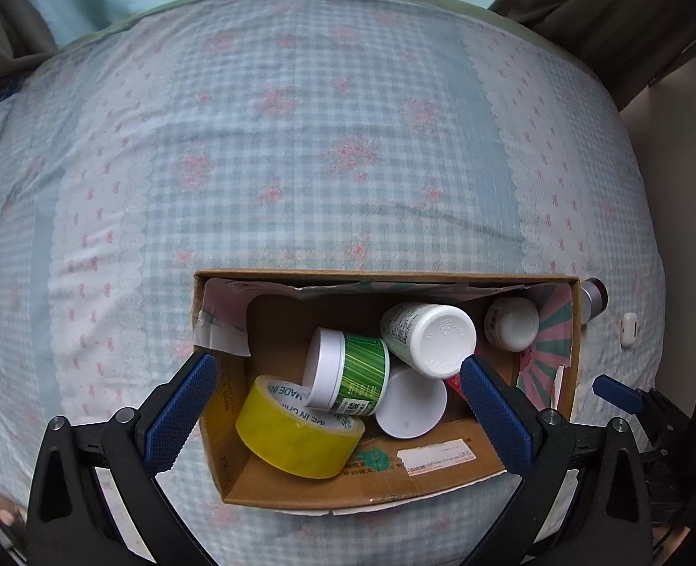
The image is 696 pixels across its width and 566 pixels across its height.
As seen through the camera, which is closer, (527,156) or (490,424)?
(490,424)

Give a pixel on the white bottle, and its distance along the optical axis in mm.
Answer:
(427, 338), 172 mm

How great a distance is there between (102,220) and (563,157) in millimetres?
631

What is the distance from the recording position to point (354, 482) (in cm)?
18.9

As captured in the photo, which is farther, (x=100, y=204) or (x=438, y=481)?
(x=100, y=204)

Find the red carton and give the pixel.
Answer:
(453, 384)

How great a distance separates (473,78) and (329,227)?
0.312 metres

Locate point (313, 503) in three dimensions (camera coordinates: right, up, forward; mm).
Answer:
(-23, -160, 163)

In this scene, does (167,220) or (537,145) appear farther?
(537,145)

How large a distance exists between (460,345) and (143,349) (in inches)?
11.52

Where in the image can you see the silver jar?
(593,298)

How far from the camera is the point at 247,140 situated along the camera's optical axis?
0.264 meters

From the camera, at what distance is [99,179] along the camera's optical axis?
9.39 inches

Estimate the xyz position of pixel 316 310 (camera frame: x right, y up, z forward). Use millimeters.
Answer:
(-28, -25, 258)

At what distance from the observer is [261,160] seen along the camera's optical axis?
265 millimetres

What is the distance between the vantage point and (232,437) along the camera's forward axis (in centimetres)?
19.1

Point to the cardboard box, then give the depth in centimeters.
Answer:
(387, 498), 17.0 centimeters

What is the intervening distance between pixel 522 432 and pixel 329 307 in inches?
8.20

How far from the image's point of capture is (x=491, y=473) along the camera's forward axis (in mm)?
180

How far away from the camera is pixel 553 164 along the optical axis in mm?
312

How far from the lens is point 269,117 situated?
268 millimetres
